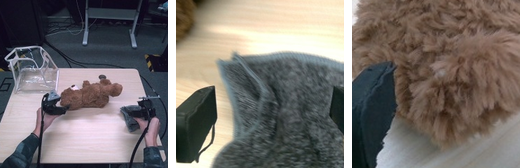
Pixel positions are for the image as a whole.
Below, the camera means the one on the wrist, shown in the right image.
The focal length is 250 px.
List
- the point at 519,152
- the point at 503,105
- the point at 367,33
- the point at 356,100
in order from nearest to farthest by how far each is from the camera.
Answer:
the point at 356,100 → the point at 503,105 → the point at 367,33 → the point at 519,152

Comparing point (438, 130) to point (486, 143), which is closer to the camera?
point (438, 130)

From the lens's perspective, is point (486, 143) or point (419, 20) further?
point (486, 143)

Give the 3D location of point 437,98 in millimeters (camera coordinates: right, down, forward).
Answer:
(1, 7, 120)

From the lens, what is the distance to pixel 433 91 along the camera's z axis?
12.0 centimetres

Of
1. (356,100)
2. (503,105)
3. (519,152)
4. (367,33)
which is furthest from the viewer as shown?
(519,152)

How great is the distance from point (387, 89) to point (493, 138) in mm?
112

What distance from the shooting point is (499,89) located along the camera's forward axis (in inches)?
4.34

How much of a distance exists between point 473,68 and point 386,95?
0.137 ft

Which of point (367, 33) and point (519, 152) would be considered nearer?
point (367, 33)

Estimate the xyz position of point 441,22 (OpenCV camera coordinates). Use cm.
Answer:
(0.3, -3.1, 12.0)

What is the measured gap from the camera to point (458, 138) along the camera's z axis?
0.126m

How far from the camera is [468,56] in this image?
0.112 metres

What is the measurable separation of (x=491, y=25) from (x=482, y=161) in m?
0.101

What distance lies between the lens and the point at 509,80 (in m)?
0.110

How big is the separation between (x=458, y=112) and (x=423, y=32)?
1.73 inches

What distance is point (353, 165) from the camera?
0.247ft

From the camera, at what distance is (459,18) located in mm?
116

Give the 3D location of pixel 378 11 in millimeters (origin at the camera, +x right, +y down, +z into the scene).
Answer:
(-33, -41, 140)

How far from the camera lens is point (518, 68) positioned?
0.110 metres

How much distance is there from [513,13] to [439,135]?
70mm

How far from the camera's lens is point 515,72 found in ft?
0.360

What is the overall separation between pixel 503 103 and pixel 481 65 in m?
0.020
